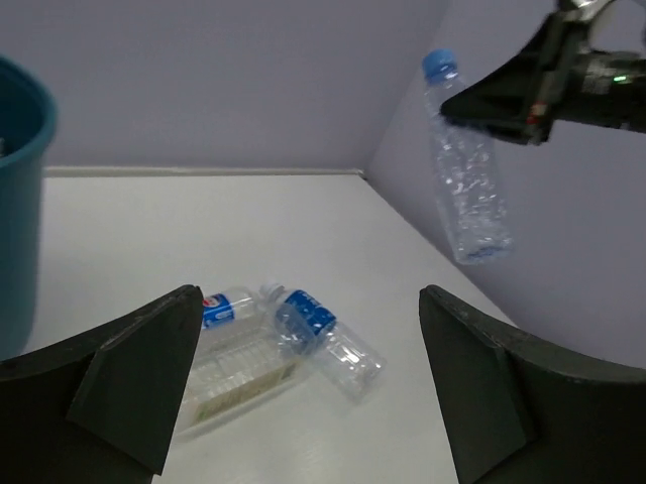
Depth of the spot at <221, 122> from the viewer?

~0.777 m.

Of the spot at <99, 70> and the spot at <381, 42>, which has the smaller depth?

The spot at <99, 70>.

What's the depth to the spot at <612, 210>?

~0.708 m.

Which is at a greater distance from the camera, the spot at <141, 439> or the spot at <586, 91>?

The spot at <586, 91>.

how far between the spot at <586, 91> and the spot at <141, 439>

~0.405 m.

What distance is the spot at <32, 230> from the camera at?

~0.325 m.

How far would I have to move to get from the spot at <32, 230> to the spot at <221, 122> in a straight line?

~0.510 m.

